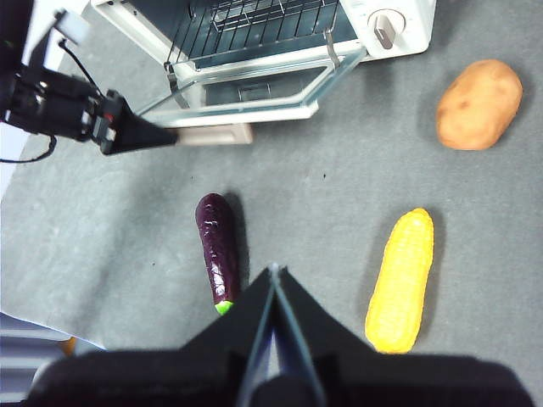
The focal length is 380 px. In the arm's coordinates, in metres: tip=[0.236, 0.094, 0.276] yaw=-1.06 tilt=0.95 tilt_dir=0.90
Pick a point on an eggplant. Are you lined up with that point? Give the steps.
Eggplant: pixel (218, 246)
Where the gripper would land if it went straight down: (408, 349)
Gap right in the picture ≈ -0.201 m
Gap up in the picture ≈ 0.124 m
Picture right, in the arm's axes = (cos(yaw), sin(yaw)) = (cos(-1.06), sin(-1.06)) = (0.489, -0.872)
Picture up, in the arm's axes = (-sin(yaw), cos(yaw)) = (0.872, 0.489)
Move = gap right · picture right + gap up · picture up = -0.201 · (0.489, -0.872) + 0.124 · (0.872, 0.489) = (0.010, 0.236) m
Target = tip + move = (0.236, 0.094) + (0.010, 0.236) = (0.246, 0.330) m
Distance to move = √(0.010² + 0.236²) = 0.236 m
Lined up (within 0.02 m)? 0.236 ≥ 0.02, so no
